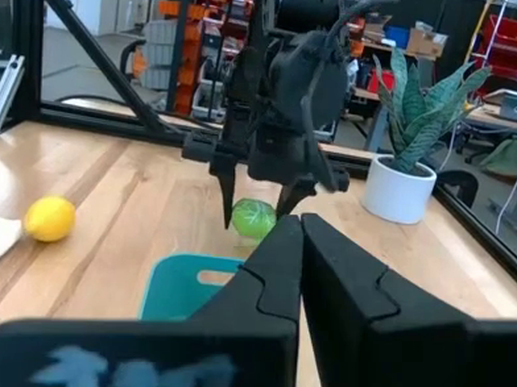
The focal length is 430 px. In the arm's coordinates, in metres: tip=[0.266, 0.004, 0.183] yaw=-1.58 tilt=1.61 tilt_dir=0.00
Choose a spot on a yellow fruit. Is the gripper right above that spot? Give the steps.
Yellow fruit: pixel (50, 215)
Spot straight below the gripper: below the picture
Offset right in the picture ≈ -0.171 m
Offset up in the picture ≈ 0.243 m
Picture right, in the arm's axes = (cos(yaw), sin(yaw)) = (cos(-1.58), sin(-1.58)) = (-0.009, -1.000)
Picture up, in the arm's axes = (-sin(yaw), cos(yaw)) = (1.000, -0.009)
Move = offset right * picture right + offset up * picture up = -0.171 * (-0.009, -1.000) + 0.243 * (1.000, -0.009) = (0.245, 0.169) m
Goal = tip + move = (0.266, 0.004) + (0.245, 0.169) = (0.511, 0.173) m
Length of the move = sqrt(0.245^2 + 0.169^2) = 0.298 m
Lined up (within 0.02 m)? 0.298 >= 0.02, so no
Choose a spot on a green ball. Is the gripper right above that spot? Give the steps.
Green ball: pixel (252, 213)
Spot straight below the gripper: below the picture
Offset right in the picture ≈ 0.011 m
Offset up in the picture ≈ 0.309 m
Picture right, in the arm's axes = (cos(yaw), sin(yaw)) = (cos(-1.58), sin(-1.58)) = (-0.009, -1.000)
Picture up, in the arm's axes = (-sin(yaw), cos(yaw)) = (1.000, -0.009)
Move = offset right * picture right + offset up * picture up = 0.011 * (-0.009, -1.000) + 0.309 * (1.000, -0.009) = (0.309, -0.014) m
Goal = tip + move = (0.266, 0.004) + (0.309, -0.014) = (0.575, -0.010) m
Length of the move = sqrt(0.309^2 + (-0.014)^2) = 0.309 m
Lined up (within 0.02 m)? 0.309 >= 0.02, so no
